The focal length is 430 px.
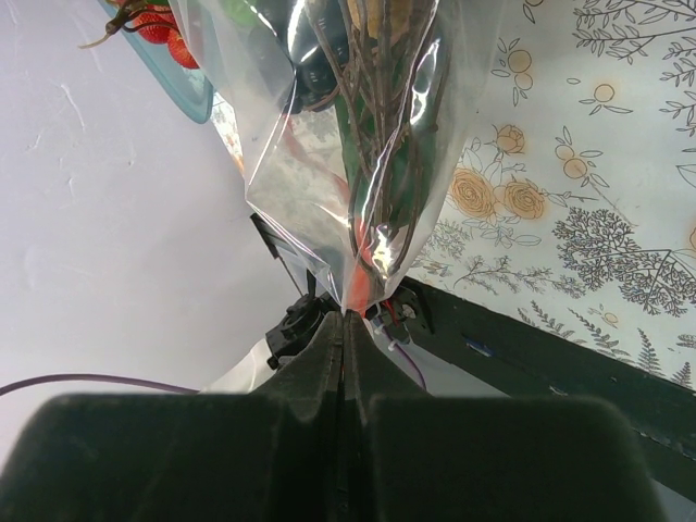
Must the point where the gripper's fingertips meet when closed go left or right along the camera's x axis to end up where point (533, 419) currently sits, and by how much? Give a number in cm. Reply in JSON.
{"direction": "right", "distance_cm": 1.6}

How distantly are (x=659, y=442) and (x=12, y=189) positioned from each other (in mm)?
734

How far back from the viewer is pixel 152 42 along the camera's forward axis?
1.254 feet

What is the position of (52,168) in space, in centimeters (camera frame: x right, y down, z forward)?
(-39.6, -13.1, 56.6)

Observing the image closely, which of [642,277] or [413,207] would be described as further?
[642,277]

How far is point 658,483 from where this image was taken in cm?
32.2

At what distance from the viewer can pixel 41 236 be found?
580 mm

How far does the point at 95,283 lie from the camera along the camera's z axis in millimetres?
634

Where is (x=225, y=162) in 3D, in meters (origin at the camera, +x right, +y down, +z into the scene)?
(-0.201, -0.169, 0.698)

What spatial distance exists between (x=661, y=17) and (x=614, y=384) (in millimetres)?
233

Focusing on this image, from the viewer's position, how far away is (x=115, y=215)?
625 mm

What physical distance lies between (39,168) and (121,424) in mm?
669

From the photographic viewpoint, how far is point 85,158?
58.4 cm

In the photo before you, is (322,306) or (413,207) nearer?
(413,207)

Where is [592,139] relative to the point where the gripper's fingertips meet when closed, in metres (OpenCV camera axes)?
(0.118, -0.079, 0.052)

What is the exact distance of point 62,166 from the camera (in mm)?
572

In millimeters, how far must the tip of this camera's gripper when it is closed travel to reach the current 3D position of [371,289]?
14

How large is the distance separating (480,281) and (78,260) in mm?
565

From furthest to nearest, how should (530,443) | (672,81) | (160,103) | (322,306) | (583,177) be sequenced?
1. (160,103)
2. (322,306)
3. (583,177)
4. (672,81)
5. (530,443)

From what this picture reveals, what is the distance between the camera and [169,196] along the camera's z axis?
66.1 centimetres

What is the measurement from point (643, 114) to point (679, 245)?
6.6 cm

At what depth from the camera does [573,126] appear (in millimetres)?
205

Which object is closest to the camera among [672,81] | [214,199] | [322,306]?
[672,81]

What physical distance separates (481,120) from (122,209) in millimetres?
562

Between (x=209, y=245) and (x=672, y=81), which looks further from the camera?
(x=209, y=245)

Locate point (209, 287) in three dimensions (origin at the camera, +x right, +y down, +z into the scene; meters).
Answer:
(-0.241, 0.038, 0.741)

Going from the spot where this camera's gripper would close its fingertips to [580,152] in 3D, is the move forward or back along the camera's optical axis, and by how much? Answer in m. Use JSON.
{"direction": "forward", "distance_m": 0.061}
